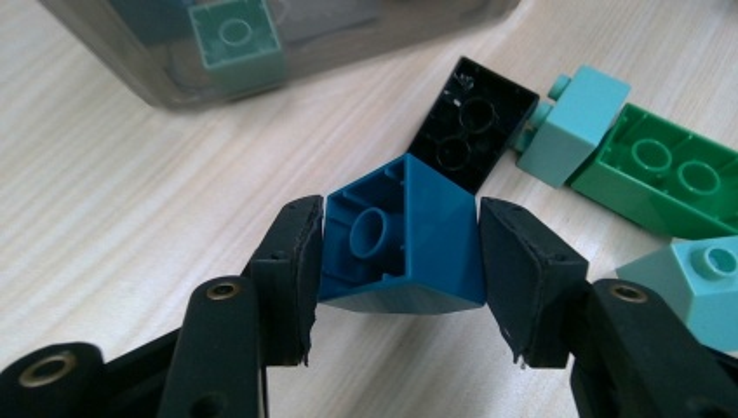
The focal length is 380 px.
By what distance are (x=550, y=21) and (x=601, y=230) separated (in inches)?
4.51

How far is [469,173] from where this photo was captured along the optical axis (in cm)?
14.3

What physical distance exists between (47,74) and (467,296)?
0.742 ft

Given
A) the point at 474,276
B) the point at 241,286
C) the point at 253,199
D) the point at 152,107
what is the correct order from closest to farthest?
1. the point at 241,286
2. the point at 474,276
3. the point at 253,199
4. the point at 152,107

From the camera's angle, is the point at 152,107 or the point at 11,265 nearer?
the point at 11,265

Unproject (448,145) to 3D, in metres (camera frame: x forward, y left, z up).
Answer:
(0.145, -0.030, 0.024)

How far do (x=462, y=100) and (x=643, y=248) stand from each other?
0.293 ft

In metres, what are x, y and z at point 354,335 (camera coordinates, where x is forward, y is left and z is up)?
(0.133, 0.005, -0.044)

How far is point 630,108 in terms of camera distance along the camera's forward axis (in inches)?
5.52

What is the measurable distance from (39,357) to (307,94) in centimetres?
14.5

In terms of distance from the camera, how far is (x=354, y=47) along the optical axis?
0.17 metres

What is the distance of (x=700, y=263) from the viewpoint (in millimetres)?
108

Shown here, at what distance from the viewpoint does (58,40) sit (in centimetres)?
19.6

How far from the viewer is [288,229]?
0.266 ft

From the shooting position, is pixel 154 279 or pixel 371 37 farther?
pixel 371 37

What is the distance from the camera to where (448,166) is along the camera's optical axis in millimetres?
146

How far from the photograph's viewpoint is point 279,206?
15.4 centimetres
